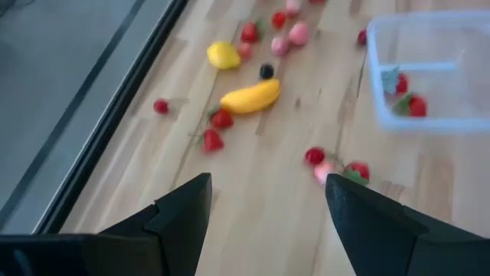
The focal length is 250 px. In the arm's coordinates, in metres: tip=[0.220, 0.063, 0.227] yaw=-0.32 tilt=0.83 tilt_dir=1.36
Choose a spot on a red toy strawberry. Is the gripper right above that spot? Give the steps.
Red toy strawberry: pixel (356, 171)
Going straight down, the gripper lands at: (279, 238)
Gap right in the image ≈ 0.101 m
Gap up in the image ≈ 0.074 m
Image right, in the arm's axes = (cos(yaw), sin(yaw)) = (cos(-0.32), sin(-0.32)) = (0.949, -0.315)
Image up, in the arm's axes = (-sin(yaw), cos(yaw)) = (0.315, 0.949)
Move = gap right × image right + gap up × image up = 0.101 × (0.949, -0.315) + 0.074 × (0.315, 0.949) = (0.119, 0.038) m
Target = tip + move = (0.220, 0.063) + (0.119, 0.038) = (0.339, 0.101) m
Length of the move = √(0.119² + 0.038²) = 0.125 m
Lined up (within 0.02 m)? 0.125 ≥ 0.02, so no
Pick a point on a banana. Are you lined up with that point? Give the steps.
Banana: pixel (250, 99)
Going straight down, the gripper lands at: (279, 238)
Gap right in the image ≈ -0.029 m
Gap up in the image ≈ 0.187 m
Image right, in the arm's axes = (cos(yaw), sin(yaw)) = (cos(-0.32), sin(-0.32)) = (0.949, -0.315)
Image up, in the arm's axes = (-sin(yaw), cos(yaw)) = (0.315, 0.949)
Move = gap right × image right + gap up × image up = -0.029 × (0.949, -0.315) + 0.187 × (0.315, 0.949) = (0.031, 0.187) m
Target = tip + move = (0.220, 0.063) + (0.031, 0.187) = (0.251, 0.250) m
Length of the move = √(0.031² + 0.187²) = 0.190 m
Lined up (within 0.02 m)? 0.190 ≥ 0.02, so no
